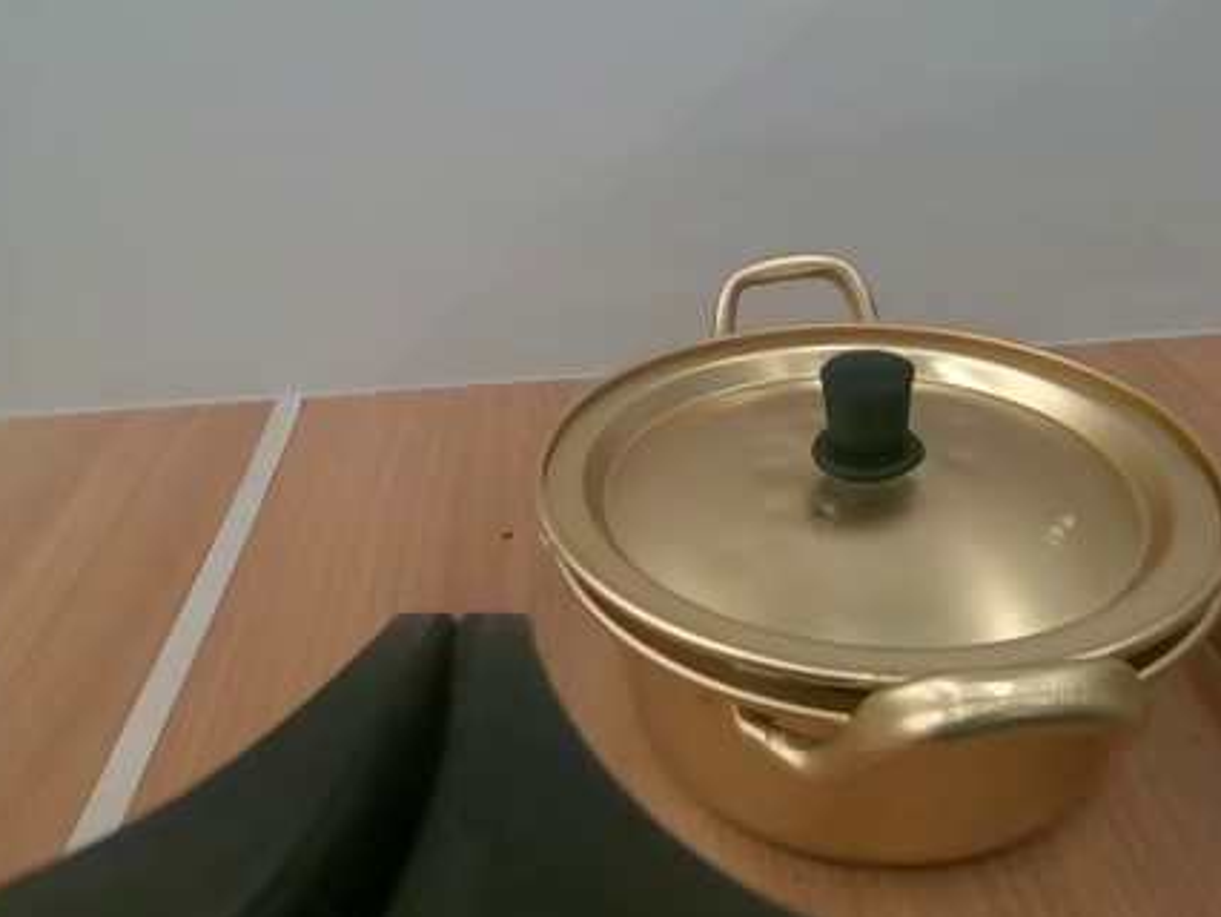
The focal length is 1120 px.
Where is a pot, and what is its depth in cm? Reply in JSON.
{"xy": [898, 563], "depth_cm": 25.3}
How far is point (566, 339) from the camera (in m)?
0.499
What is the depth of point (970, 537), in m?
0.257
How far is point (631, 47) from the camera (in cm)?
43.7
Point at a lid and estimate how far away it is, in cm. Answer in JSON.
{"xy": [855, 500], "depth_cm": 27.1}
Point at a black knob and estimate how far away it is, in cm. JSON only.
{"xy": [867, 442], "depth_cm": 27.5}
